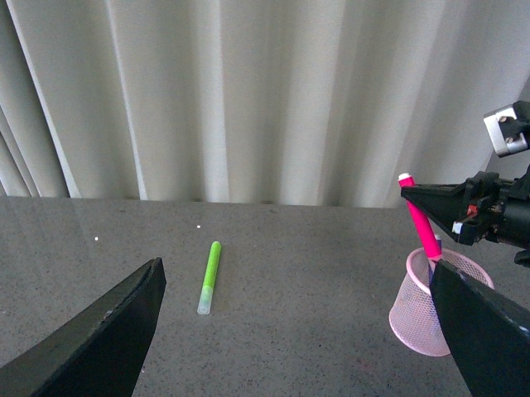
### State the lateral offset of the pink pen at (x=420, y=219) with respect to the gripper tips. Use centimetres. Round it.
right 15 centimetres

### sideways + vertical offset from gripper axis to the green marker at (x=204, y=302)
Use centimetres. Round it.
left 9 centimetres and down 26 centimetres

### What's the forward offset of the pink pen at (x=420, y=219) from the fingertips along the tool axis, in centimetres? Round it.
20 centimetres

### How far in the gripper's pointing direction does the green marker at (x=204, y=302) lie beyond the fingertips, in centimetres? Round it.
24 centimetres

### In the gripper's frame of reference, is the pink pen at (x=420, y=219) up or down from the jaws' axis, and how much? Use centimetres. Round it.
down 11 centimetres

